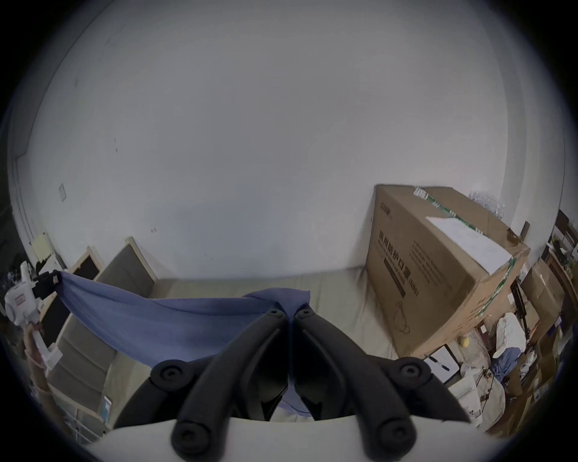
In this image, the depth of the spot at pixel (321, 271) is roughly 0.980 m.
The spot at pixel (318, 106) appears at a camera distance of 0.545 m.
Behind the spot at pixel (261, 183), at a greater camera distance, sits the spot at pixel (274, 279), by 0.244 m.
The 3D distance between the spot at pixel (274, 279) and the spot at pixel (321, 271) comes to 0.281 m.
